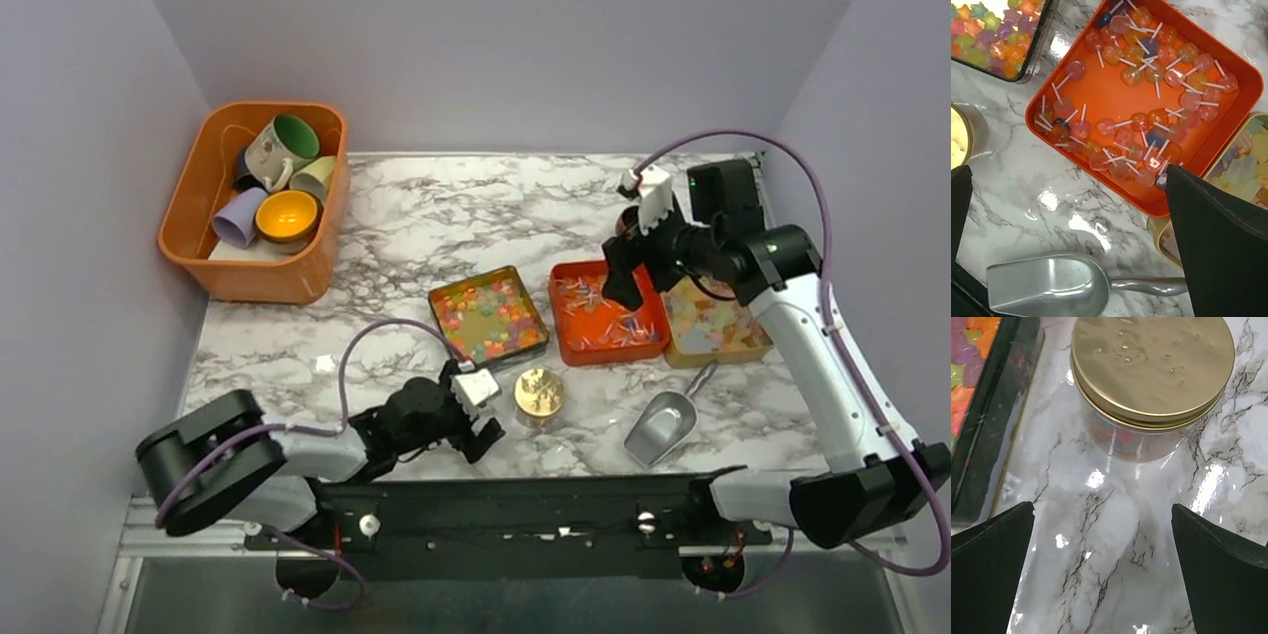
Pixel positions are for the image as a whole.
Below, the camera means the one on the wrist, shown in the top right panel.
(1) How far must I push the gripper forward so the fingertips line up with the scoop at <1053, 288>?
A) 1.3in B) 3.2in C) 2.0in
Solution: A)
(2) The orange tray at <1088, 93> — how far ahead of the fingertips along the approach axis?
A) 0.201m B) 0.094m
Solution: A)
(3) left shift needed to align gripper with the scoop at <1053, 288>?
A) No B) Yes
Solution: B)
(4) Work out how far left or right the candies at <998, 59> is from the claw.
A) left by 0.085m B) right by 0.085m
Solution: A)
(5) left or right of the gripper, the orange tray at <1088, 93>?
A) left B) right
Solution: B)
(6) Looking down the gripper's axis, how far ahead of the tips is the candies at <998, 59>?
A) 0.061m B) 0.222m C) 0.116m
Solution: B)
